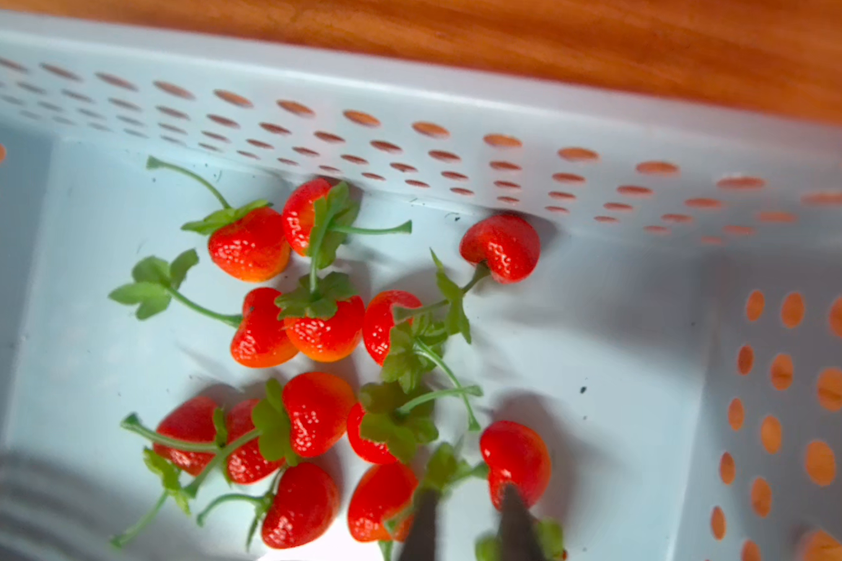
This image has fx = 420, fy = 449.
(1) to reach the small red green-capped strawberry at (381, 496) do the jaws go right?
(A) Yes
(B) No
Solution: B
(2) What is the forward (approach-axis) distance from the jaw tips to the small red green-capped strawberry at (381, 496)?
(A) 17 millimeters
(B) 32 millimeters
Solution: B
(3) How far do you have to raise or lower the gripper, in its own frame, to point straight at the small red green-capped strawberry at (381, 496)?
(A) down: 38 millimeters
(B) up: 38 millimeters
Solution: A
